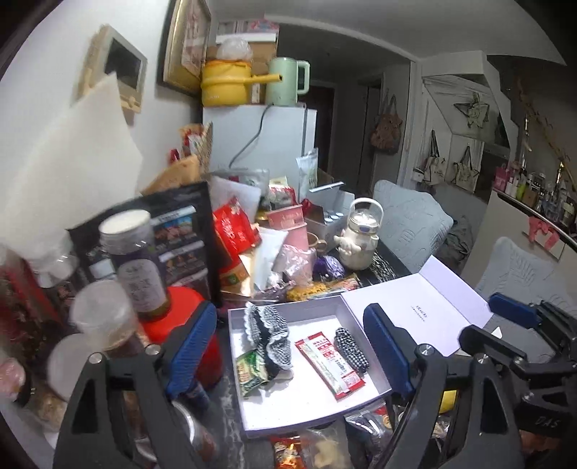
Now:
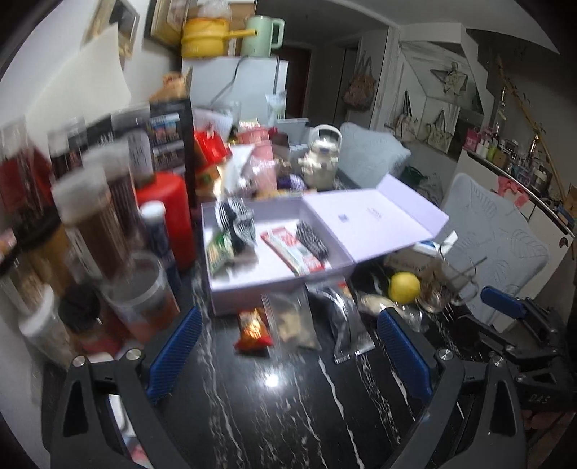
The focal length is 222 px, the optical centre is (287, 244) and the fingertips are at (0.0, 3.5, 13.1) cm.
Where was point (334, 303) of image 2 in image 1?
[372, 435]
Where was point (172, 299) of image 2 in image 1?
[204, 440]
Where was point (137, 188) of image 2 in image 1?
[148, 321]
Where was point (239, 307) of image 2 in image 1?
[274, 437]
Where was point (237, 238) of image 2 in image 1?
[271, 362]
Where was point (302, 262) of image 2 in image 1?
[341, 379]
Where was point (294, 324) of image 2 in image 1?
[330, 453]
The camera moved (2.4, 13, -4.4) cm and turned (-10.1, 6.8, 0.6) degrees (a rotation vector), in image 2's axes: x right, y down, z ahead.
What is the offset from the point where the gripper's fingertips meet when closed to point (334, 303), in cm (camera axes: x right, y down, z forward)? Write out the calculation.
Match in image 1: (372, 435)
Lens distortion: too large to triangulate
Depth by eye ≈ 29.0 cm
Right of the camera ≈ 6.4 cm
Down from the camera ≈ 8.1 cm
Offset = (right, down, depth) - fingertips = (6.4, 8.1, 29.0) - (0.0, 3.5, 13.1) = (6.4, 4.6, 15.9) cm
Would the fingertips close on that exact spot? no
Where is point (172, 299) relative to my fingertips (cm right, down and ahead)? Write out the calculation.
Match in image 1: (204, 440)
Lens distortion: too large to triangulate
Depth by eye ≈ 23.4 cm
Right of the camera ≈ -13.8 cm
Down from the camera ≈ 6.6 cm
Offset = (right, down, depth) - fingertips = (-13.8, 6.6, 23.4) - (0.0, 3.5, 13.1) = (-13.8, 3.1, 10.3) cm
Would the fingertips close on that exact spot? no
